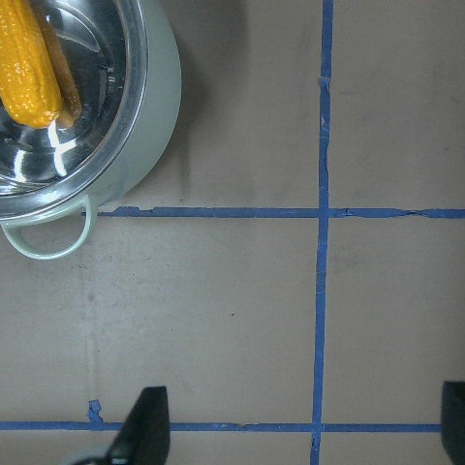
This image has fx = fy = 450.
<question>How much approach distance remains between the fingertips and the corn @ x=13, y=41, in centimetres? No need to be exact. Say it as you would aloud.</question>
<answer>twenty-two centimetres</answer>
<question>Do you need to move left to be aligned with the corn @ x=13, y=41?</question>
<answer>yes</answer>
